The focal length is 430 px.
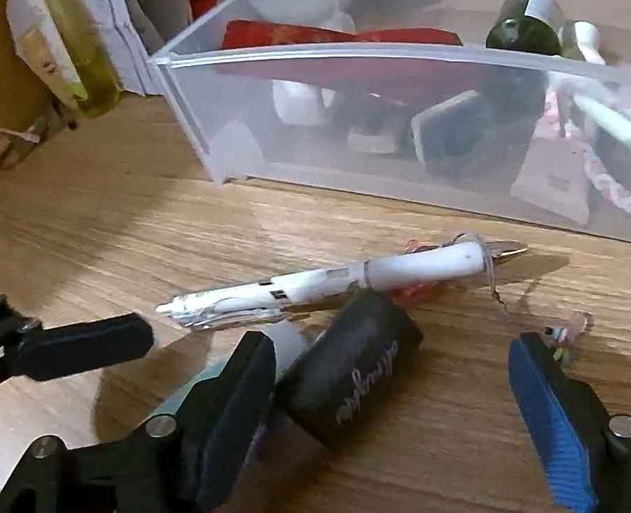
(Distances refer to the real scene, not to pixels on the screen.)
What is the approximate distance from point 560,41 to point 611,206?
109mm

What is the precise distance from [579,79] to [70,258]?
264mm

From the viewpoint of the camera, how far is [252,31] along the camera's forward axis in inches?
7.39

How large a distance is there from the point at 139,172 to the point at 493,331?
0.231 meters

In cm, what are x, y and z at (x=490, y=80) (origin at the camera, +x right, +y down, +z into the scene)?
(5.0, -5.1, 11.0)

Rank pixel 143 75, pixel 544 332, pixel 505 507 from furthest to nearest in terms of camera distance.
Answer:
pixel 143 75 → pixel 544 332 → pixel 505 507

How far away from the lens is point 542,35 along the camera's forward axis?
0.558ft

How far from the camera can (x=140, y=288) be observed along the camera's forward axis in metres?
0.197

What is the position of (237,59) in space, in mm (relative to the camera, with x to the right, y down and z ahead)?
(-31, -71, 145)

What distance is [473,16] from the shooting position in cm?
23.1

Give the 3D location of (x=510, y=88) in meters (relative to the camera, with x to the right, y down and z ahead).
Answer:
(0.056, -0.049, 0.109)

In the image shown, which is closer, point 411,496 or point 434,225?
point 411,496

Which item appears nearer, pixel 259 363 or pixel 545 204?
pixel 259 363

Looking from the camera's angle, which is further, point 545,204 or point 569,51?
point 569,51

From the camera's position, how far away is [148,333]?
155mm

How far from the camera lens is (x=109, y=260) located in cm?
21.7

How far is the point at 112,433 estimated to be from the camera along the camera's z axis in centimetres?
15.3

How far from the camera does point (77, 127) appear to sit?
352mm

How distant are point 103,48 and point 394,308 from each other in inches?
13.69

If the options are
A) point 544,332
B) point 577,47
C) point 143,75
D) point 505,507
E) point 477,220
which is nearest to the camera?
point 505,507

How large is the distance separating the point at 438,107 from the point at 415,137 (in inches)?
0.69

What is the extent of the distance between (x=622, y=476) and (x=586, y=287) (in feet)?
0.311

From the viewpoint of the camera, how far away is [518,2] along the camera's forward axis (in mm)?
184
